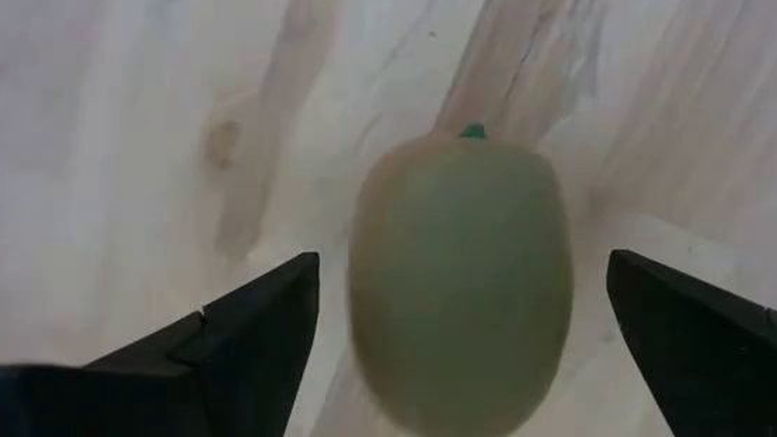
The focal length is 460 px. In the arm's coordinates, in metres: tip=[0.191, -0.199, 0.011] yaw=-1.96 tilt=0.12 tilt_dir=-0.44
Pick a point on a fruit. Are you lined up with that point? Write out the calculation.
Fruit: pixel (459, 283)
Going straight down, the gripper lands at: (461, 266)
Gap right in the picture ≈ -0.002 m
Gap up in the picture ≈ 0.001 m
Picture right, in the arm's axes = (cos(yaw), sin(yaw)) = (cos(-1.96), sin(-1.96)) = (-0.379, -0.925)
Picture up, in the arm's axes = (-sin(yaw), cos(yaw)) = (0.925, -0.379)
Move = gap right × picture right + gap up × picture up = -0.002 × (-0.379, -0.925) + 0.001 × (0.925, -0.379) = (0.002, 0.001) m
New position = tip + move = (0.191, -0.199) + (0.002, 0.001) = (0.193, -0.198) m
Distance to move = √(0.002² + 0.001²) = 0.002 m
Lined up (within 0.02 m)? 0.002 < 0.02, so yes
